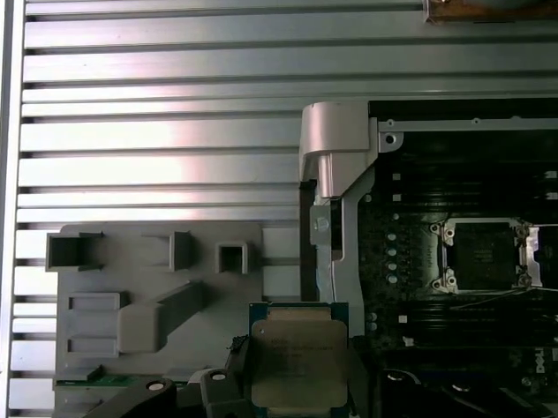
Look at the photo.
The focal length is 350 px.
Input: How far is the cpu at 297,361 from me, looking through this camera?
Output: 15.1 centimeters
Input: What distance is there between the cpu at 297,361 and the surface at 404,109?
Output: 15.0 centimeters
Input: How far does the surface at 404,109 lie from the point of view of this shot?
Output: 20.4 centimeters
